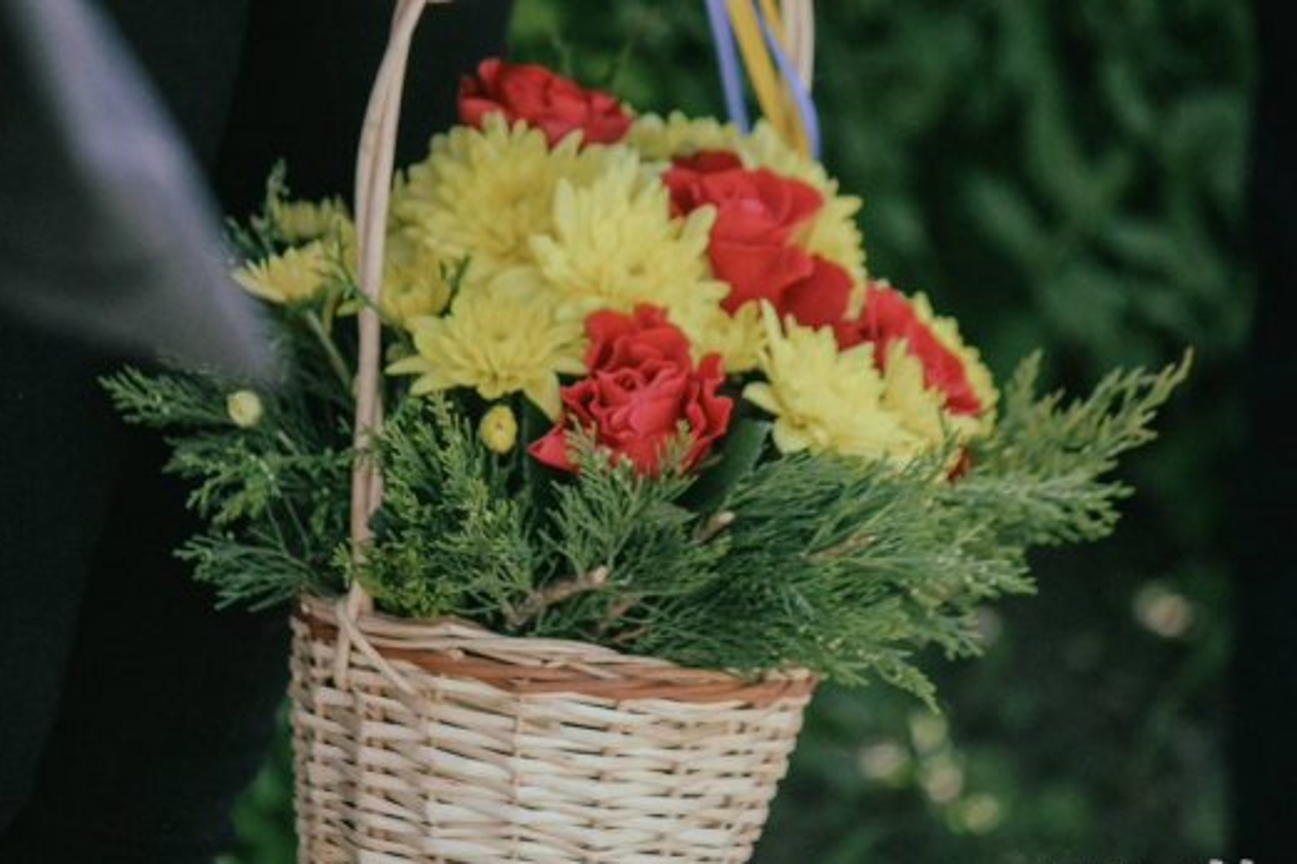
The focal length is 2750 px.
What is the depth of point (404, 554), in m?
0.862
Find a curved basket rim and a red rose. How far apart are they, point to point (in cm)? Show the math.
Curved basket rim: at (546, 663), depth ~ 86.5 cm
Red rose: at (641, 392), depth ~ 85.3 cm
Offset in the image plane ~ 9.0 cm
Depth offset = 86.5 - 85.3 = 1.2 cm
Straight-line distance = sqrt(offset in the image plane**2 + depth offset**2) = sqrt(9.0**2 + 1.2**2) = 9.1 cm
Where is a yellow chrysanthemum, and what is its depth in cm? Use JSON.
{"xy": [491, 190], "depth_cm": 90.3}
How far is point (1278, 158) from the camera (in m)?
1.134
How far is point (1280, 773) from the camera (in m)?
1.189
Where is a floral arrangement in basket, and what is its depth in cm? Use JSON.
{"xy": [633, 404], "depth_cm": 85.5}
